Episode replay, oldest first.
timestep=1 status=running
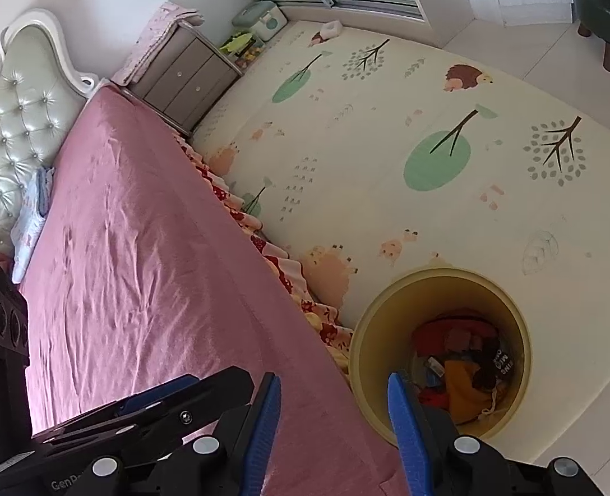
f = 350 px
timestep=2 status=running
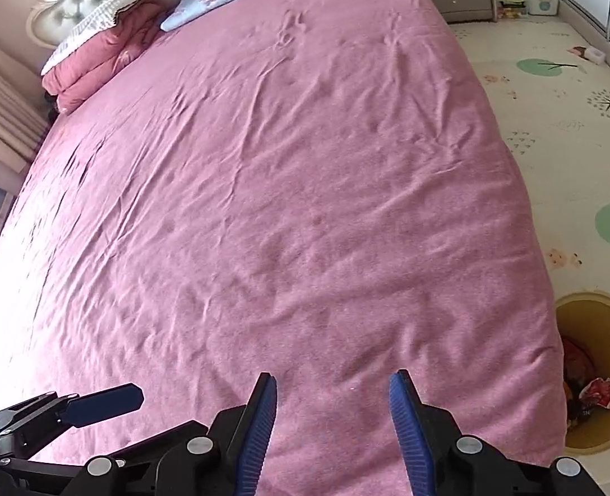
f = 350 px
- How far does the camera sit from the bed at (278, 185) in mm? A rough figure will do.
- 463 mm
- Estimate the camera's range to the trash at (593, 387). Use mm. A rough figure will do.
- 473 mm
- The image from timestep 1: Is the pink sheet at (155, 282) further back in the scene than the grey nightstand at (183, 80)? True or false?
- false
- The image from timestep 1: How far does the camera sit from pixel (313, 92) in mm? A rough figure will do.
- 1230 mm
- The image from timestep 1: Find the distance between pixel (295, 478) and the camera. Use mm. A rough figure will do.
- 261 mm
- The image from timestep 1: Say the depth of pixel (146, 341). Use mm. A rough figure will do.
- 425 mm
